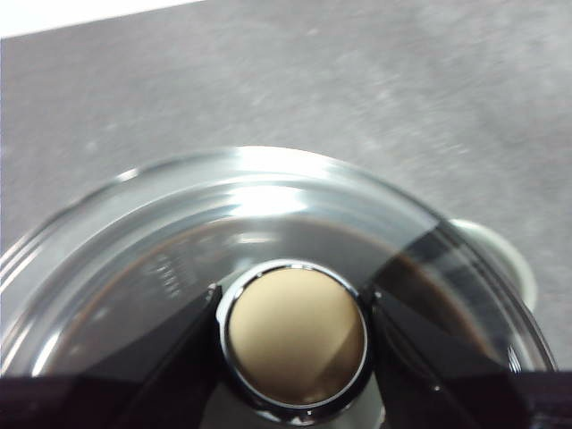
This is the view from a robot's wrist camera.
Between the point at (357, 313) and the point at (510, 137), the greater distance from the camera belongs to the point at (510, 137).
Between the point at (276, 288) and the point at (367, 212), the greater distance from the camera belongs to the point at (367, 212).
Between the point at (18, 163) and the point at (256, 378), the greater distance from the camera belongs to the point at (18, 163).
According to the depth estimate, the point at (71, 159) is 40.4 cm from the camera.
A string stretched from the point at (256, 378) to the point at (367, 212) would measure 11.9 cm.
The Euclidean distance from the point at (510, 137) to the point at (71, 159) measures 47.6 cm.
